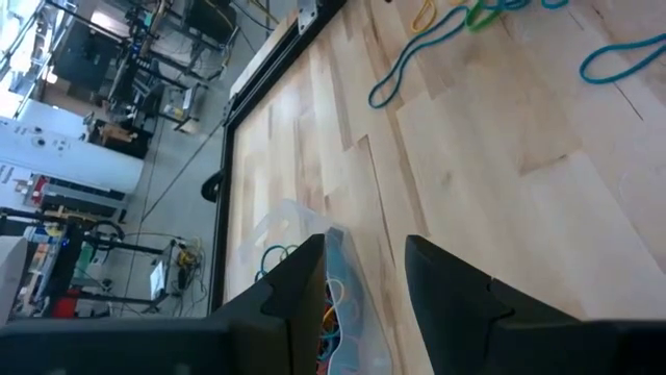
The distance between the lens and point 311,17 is 581 mm.
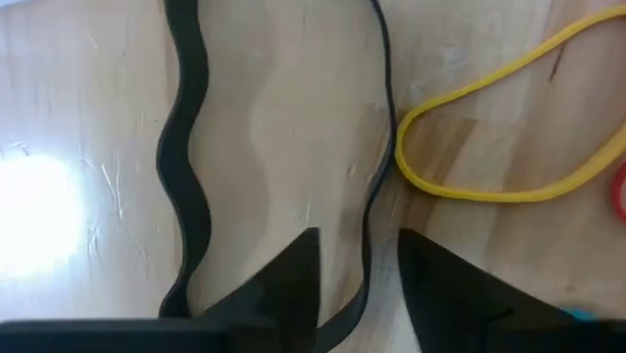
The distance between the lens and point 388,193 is 105 mm.
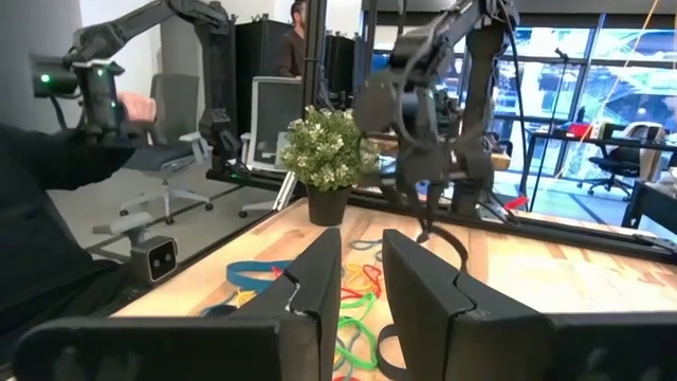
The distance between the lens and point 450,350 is 63 mm.
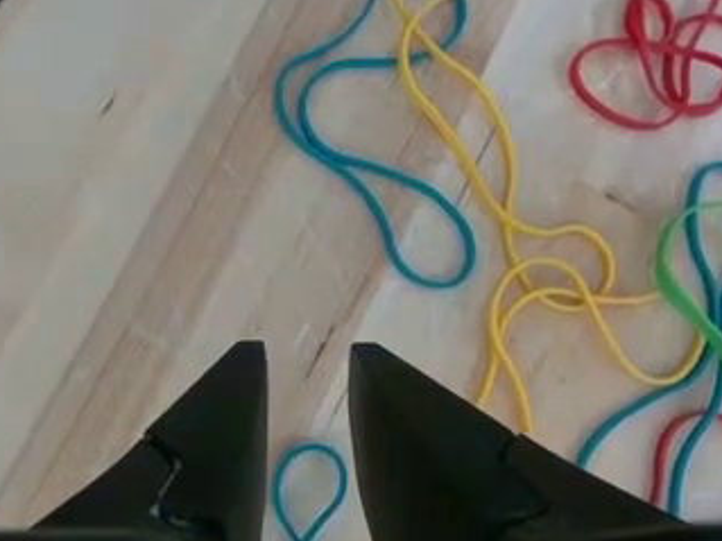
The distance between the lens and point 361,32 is 239 mm.
